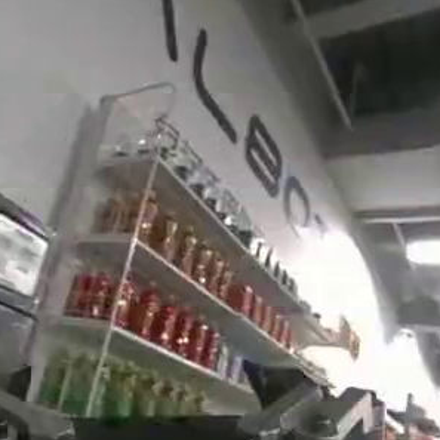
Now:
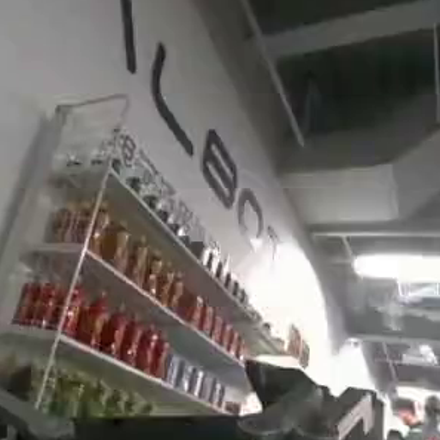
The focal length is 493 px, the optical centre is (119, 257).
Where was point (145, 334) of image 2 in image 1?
[195, 324]
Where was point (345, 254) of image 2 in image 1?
[397, 240]
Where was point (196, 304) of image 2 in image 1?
[245, 294]
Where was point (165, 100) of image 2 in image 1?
[207, 87]
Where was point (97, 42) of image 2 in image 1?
[138, 31]
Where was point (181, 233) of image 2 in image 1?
[228, 222]
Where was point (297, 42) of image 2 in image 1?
[343, 21]
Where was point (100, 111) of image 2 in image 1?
[143, 101]
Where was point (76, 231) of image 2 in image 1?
[124, 222]
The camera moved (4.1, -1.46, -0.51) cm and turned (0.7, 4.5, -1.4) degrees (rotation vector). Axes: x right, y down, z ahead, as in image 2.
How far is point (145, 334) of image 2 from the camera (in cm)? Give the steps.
Match in image 1: (195, 324)
Lens distortion: small
Without the rotation = (195, 324) rotated by (-0.7, -4.5, 1.4) degrees = (154, 331)
Disparity in x = 154 - 145 = 9 px, too small to triangulate
Depth by eye: about 225.5 cm
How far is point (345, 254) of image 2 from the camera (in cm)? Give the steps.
Match in image 1: (397, 240)
Lens distortion: small
Without the rotation = (397, 240) rotated by (-0.7, -4.5, 1.4) degrees = (348, 253)
Disparity in x = 348 - 345 = 3 px, too small to triangulate
Depth by eye: about 593.4 cm
